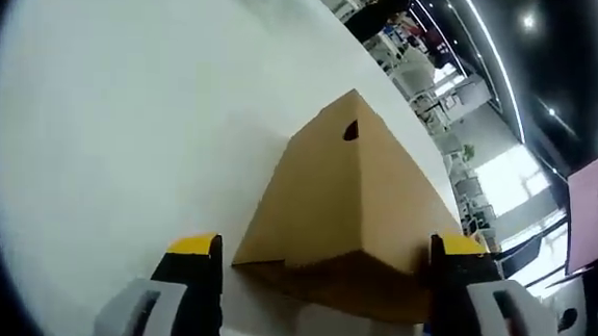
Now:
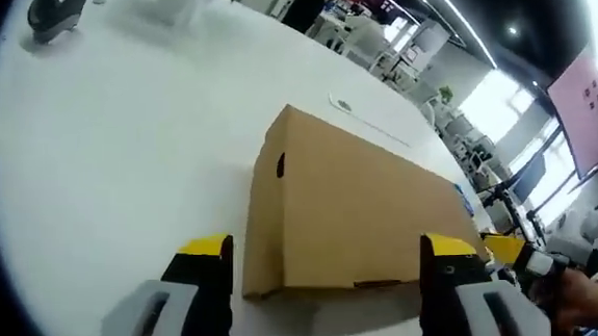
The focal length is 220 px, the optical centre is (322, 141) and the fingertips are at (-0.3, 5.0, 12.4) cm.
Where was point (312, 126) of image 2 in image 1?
[371, 117]
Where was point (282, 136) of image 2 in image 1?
[351, 109]
